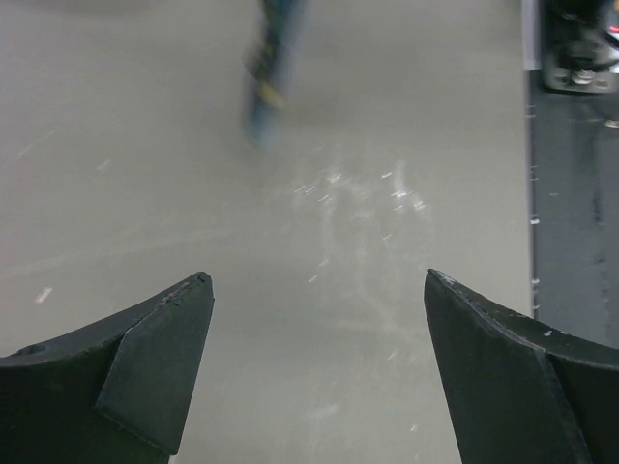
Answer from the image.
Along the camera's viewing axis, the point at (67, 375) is 0.06 m out.
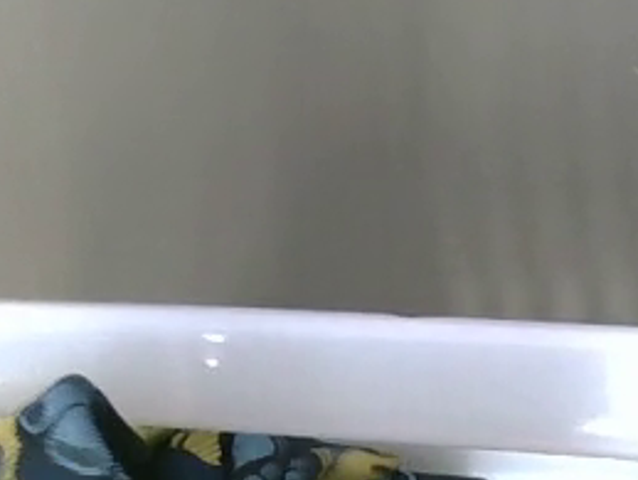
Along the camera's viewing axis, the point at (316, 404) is 0.10 m out.
